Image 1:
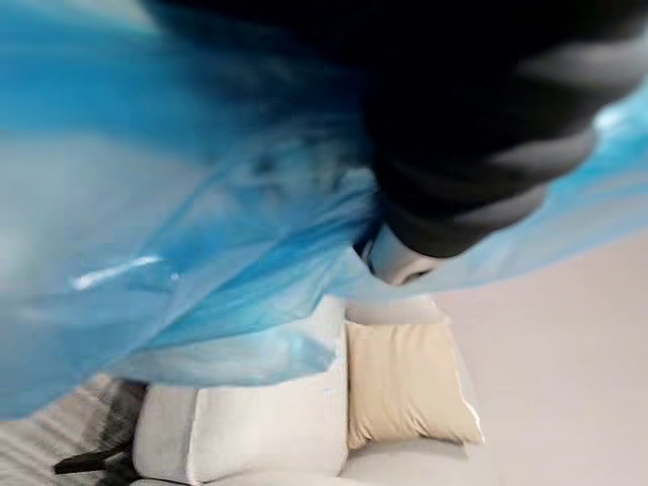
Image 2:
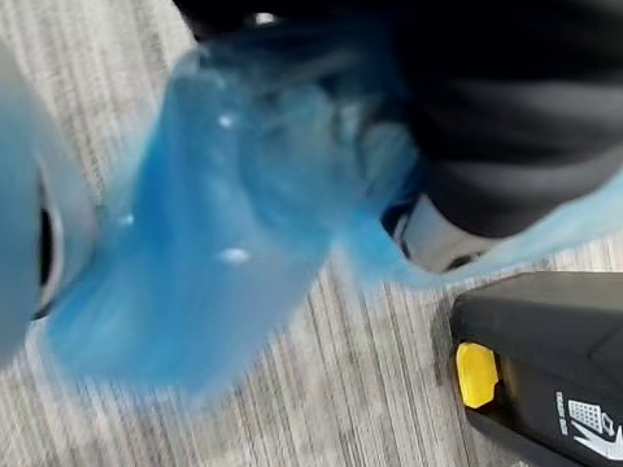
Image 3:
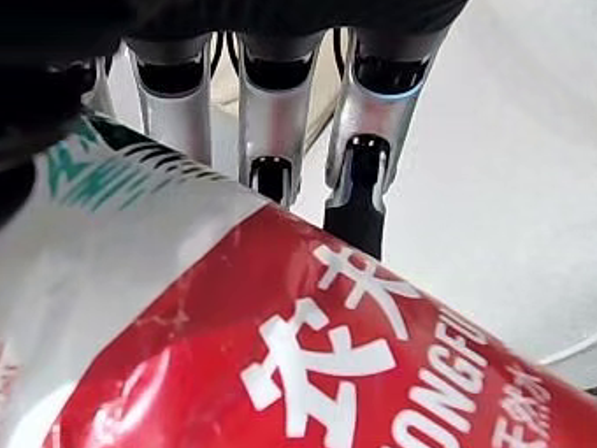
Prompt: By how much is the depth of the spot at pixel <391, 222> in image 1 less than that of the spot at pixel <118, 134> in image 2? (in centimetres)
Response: 46.3 cm.

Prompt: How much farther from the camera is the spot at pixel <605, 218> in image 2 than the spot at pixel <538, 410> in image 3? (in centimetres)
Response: 2.6 cm.

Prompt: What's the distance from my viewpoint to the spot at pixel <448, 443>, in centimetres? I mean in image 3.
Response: 7.1 cm.

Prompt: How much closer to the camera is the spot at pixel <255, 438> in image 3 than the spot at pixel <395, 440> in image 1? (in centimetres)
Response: 72.6 cm.

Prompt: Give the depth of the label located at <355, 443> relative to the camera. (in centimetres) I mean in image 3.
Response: 6.9 cm.

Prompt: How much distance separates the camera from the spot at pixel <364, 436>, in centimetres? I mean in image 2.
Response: 65.9 cm.

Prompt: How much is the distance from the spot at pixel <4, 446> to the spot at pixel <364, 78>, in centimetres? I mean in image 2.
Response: 61.0 cm.

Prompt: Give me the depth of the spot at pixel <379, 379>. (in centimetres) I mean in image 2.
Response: 67.1 cm.

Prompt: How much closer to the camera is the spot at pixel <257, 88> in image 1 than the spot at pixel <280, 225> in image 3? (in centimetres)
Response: 2.3 cm.

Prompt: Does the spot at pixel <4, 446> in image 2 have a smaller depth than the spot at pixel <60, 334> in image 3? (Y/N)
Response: N.

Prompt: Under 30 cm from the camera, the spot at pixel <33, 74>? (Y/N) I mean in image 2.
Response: N.

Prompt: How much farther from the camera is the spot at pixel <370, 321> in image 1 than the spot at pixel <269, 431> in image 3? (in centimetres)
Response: 88.6 cm.

